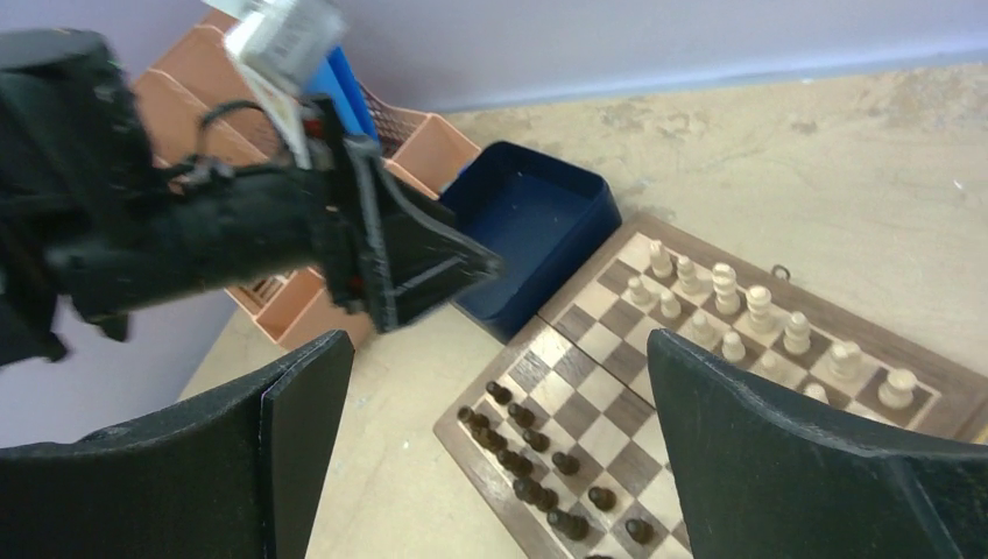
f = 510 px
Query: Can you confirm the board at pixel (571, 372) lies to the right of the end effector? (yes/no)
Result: yes
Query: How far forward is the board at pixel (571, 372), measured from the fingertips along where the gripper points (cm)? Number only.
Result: 13.1
